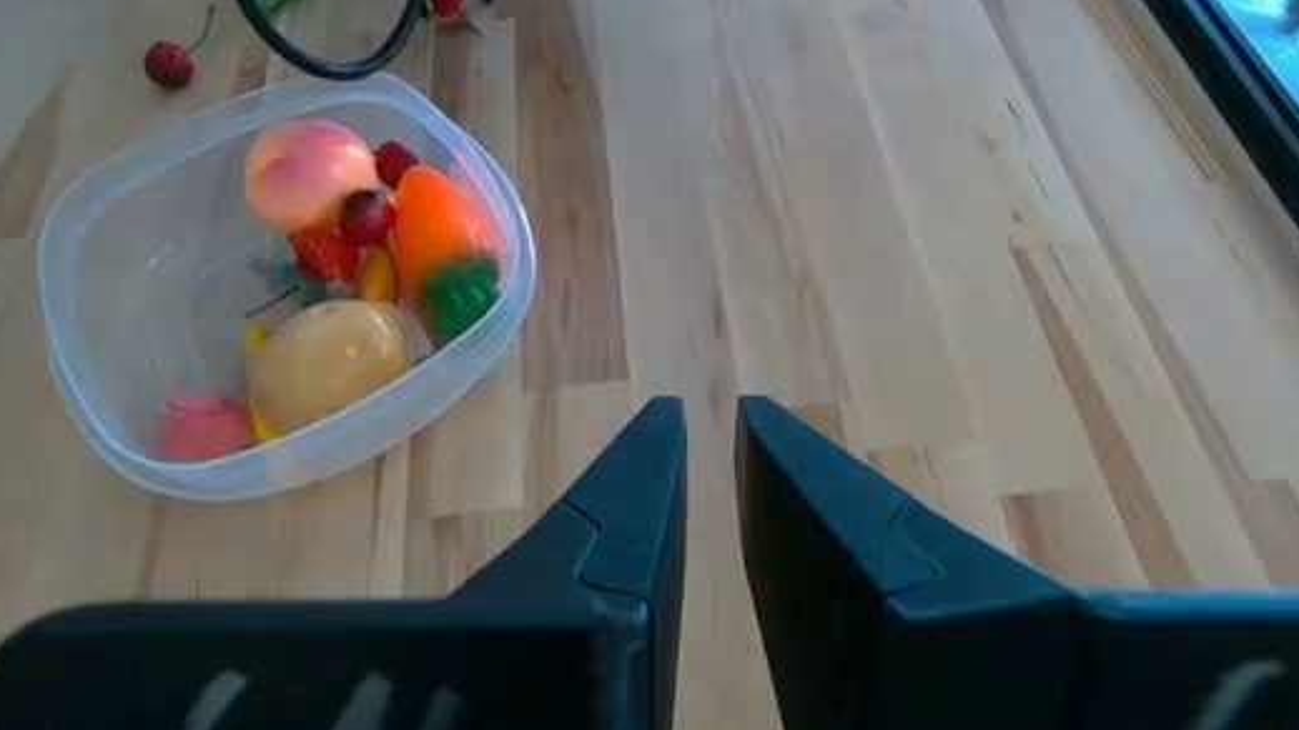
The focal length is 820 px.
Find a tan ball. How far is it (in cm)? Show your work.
Location: (332, 349)
Edges: (246, 389), (407, 331)
Span in pixels = √((407 - 246)² + (389 - 331)²) = 171 px
Real span ≈ 5.8 cm
Distance = focal length · real span / span in pixels = 820 · 5.8 / 171 = 27.8 cm
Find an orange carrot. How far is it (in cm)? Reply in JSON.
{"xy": [445, 222], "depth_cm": 33.1}
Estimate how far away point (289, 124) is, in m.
0.35
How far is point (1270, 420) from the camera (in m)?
0.32
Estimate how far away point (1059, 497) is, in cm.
30.5
